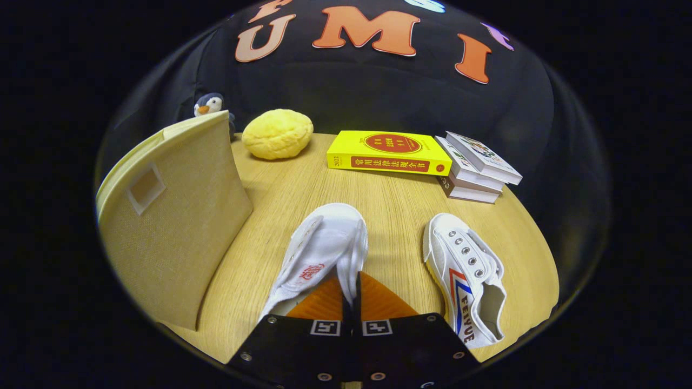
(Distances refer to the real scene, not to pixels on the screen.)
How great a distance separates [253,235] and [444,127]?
0.682 meters

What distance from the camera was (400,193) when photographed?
0.328 meters

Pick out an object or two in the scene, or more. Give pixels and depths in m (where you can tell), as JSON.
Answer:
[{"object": "beige fabric storage box", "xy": [173, 226]}, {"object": "wooden table", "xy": [389, 216], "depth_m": 0.275}, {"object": "penguin plush toy", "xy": [210, 105]}, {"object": "white canvas shoe", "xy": [324, 249], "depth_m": 0.146}, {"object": "thick yellow book", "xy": [386, 152], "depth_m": 0.340}, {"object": "yellow bun-shaped plush", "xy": [277, 134], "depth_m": 0.320}]

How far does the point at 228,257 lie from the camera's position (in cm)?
17.2

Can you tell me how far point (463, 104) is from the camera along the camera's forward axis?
0.455m

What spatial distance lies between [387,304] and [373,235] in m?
0.150

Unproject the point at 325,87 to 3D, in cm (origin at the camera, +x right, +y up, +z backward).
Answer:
(-9.2, 45.2, -48.5)

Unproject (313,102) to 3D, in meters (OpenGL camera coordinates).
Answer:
(-0.138, 0.404, -0.531)

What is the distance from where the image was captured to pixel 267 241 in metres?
0.205

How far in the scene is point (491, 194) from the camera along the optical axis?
0.328 meters

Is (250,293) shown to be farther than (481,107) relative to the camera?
No

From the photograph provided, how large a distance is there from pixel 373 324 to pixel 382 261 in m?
0.144

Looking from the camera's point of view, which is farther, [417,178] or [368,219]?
[417,178]

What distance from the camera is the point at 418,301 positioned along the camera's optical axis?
156 mm

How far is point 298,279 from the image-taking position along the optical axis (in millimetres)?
122

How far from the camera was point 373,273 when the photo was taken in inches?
7.39

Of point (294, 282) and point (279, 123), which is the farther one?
point (279, 123)

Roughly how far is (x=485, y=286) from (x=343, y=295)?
5.27 inches
